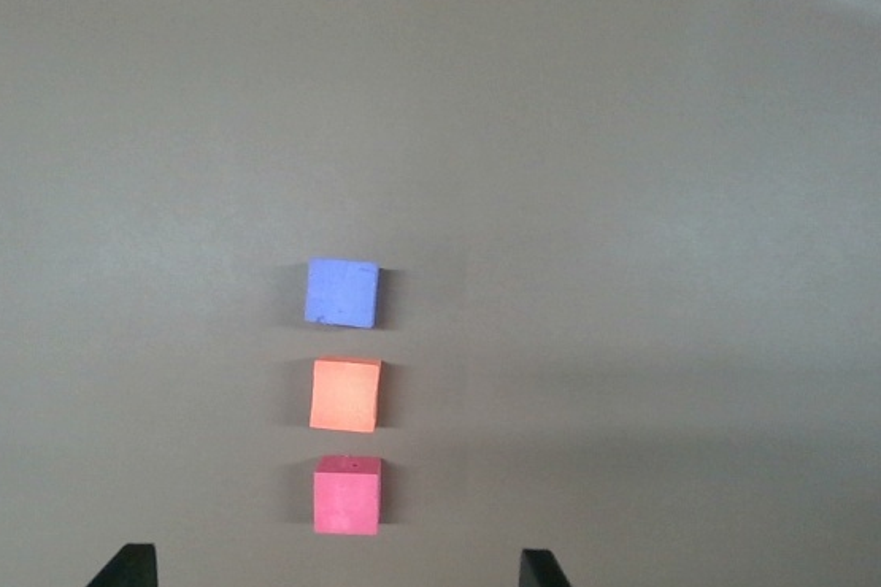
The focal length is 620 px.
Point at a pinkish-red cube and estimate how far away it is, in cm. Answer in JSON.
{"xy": [346, 479], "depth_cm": 57.5}
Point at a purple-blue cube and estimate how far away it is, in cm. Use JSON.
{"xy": [343, 284], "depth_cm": 55.9}
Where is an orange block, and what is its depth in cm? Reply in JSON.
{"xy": [346, 383], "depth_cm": 57.1}
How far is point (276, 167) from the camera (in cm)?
61.0
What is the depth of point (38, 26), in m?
0.608
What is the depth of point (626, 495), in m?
0.622
